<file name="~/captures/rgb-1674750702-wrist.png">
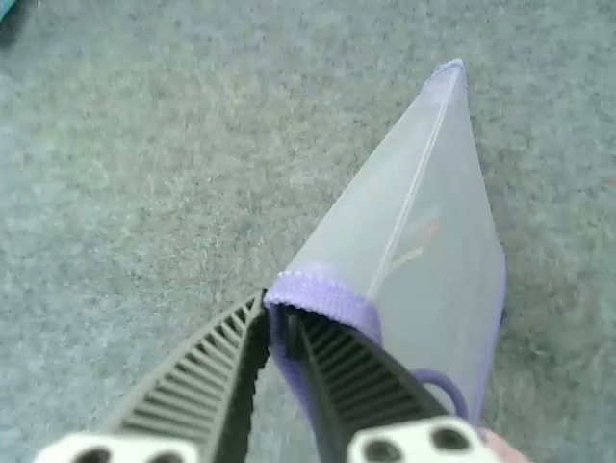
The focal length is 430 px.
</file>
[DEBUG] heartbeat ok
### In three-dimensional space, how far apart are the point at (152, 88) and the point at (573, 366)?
31.7 cm

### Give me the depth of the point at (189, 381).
9.0 cm

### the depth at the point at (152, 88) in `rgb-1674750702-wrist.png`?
29.4 cm

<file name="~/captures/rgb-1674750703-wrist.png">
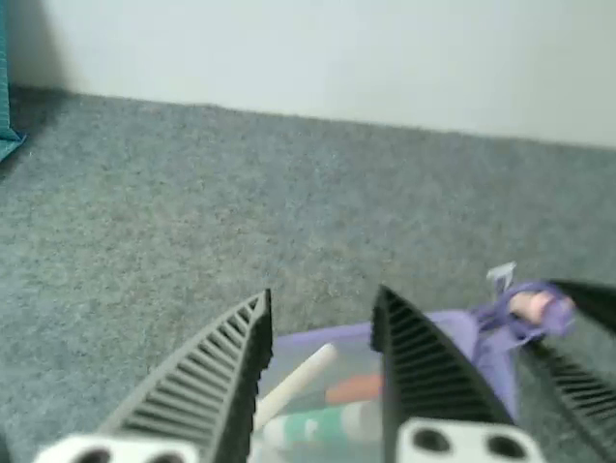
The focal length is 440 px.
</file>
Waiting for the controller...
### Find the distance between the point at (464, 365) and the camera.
9.7 cm

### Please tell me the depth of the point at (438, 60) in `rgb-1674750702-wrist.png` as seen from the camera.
29.5 cm

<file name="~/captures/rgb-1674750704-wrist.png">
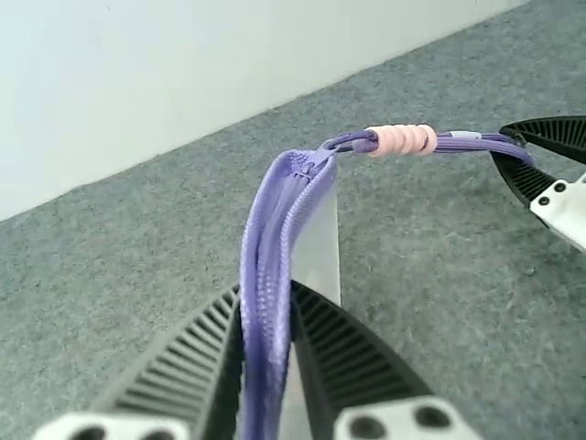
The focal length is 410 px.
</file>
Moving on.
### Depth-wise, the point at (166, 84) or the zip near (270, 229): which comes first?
the zip near (270, 229)

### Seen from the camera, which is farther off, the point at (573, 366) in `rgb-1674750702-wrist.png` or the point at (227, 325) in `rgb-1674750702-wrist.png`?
the point at (573, 366) in `rgb-1674750702-wrist.png`

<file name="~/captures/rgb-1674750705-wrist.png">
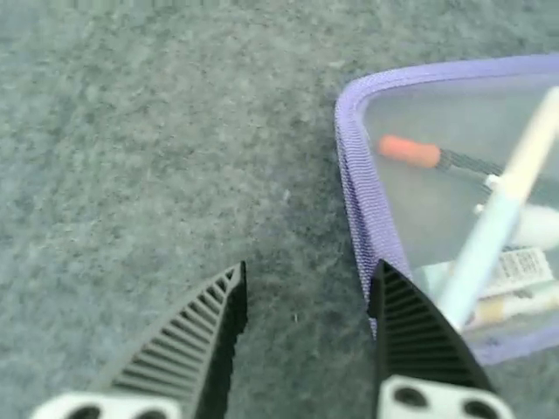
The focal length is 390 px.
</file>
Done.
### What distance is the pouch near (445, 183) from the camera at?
18.1 cm

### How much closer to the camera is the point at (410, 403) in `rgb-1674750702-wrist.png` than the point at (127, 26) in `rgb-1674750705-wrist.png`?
7.7 cm

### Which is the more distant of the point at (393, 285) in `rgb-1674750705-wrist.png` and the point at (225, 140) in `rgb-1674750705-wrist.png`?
the point at (225, 140) in `rgb-1674750705-wrist.png`

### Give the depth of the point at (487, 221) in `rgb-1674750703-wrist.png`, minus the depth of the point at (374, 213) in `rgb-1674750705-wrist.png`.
34.0 cm

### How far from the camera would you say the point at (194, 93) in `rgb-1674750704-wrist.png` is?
51.8 cm

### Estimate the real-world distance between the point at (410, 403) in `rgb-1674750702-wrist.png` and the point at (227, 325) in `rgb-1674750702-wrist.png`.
4.9 cm

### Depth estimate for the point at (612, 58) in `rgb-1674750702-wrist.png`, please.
29.3 cm

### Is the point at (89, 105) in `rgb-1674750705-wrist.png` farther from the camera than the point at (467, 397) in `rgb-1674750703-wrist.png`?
yes

